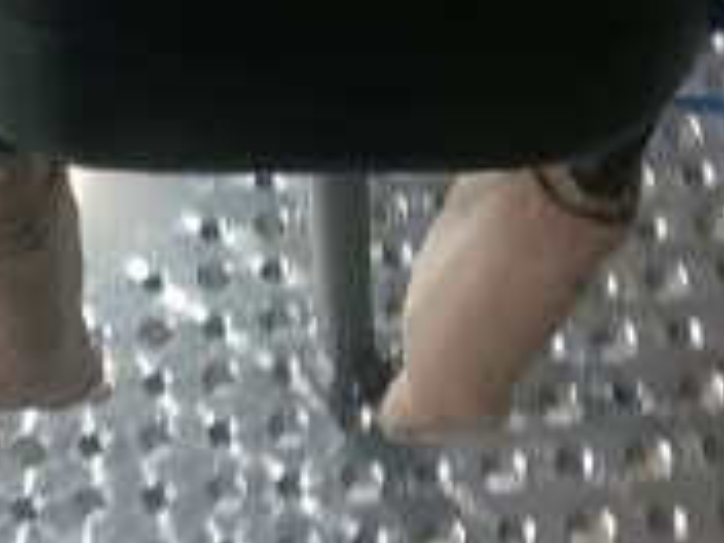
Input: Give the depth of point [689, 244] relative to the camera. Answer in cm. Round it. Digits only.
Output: 29
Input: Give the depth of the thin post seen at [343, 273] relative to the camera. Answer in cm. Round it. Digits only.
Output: 24
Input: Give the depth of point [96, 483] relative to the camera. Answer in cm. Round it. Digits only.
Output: 26
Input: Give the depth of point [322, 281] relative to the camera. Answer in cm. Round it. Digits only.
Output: 25
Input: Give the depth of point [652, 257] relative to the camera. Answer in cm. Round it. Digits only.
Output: 29
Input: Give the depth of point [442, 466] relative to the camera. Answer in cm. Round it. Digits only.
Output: 26
